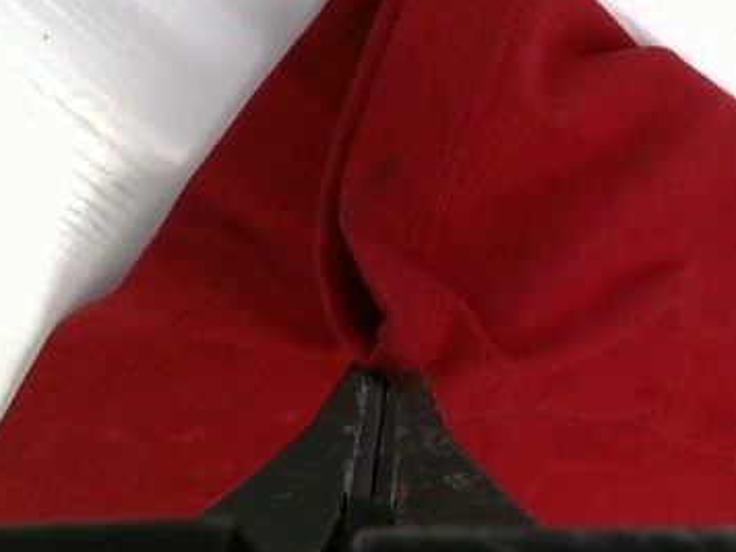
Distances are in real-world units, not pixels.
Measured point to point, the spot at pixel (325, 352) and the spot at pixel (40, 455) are 8.4 centimetres apart.
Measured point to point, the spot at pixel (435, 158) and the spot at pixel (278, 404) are 8.1 centimetres apart.
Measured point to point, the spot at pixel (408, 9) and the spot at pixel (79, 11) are 7.4 centimetres apart.
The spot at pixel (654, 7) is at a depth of 20.7 centimetres.
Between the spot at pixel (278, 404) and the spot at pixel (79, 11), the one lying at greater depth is the spot at pixel (278, 404).
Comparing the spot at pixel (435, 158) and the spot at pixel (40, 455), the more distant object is the spot at pixel (40, 455).
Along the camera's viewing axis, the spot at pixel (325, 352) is 21.5 centimetres out.
